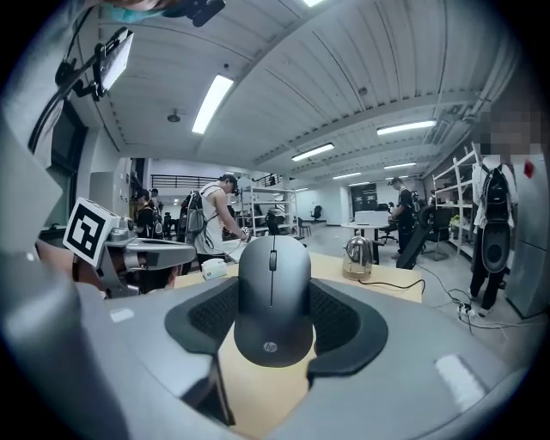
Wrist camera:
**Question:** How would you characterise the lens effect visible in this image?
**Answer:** The image has strong fisheye distortion with dark, rounded corners.

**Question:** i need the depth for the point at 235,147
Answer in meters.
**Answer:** about 3.09m

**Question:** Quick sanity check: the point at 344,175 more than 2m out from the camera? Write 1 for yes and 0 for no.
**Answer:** 1

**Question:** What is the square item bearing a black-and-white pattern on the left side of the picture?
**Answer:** A fiducial marker

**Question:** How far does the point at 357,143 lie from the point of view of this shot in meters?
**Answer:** about 2.96m

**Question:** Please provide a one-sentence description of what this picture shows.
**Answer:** A gripper holds an HP computer mouse above a light wooden table, while several people stand or work in a large room with shelves and ceiling lights in the background.

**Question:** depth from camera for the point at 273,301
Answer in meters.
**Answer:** about 0.08m

